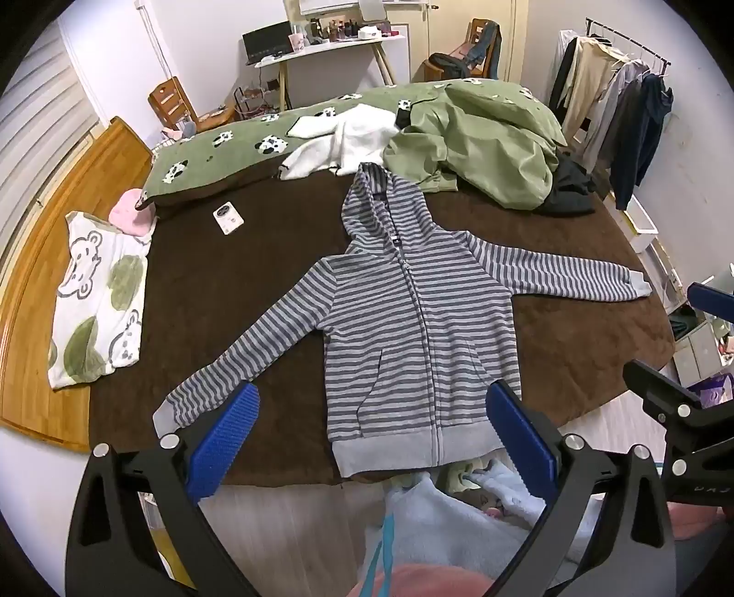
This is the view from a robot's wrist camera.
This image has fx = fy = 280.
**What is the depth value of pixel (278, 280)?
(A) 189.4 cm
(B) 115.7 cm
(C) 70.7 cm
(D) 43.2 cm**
C

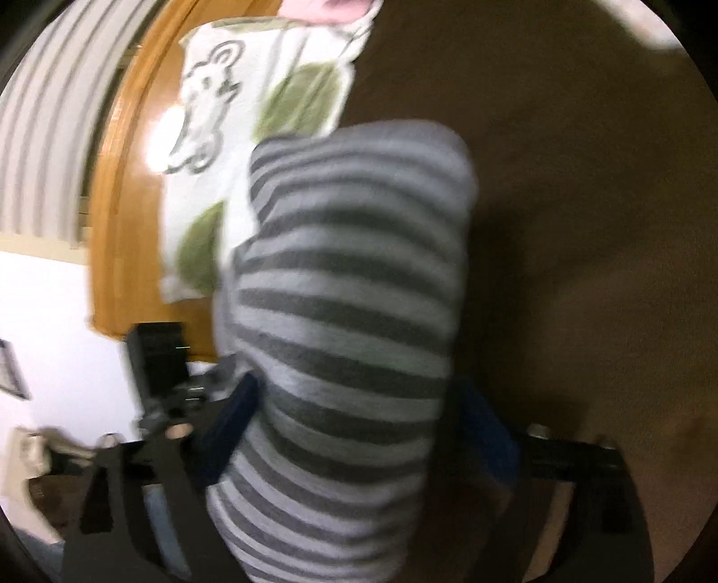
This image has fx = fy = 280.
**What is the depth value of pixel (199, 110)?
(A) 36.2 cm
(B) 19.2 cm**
A

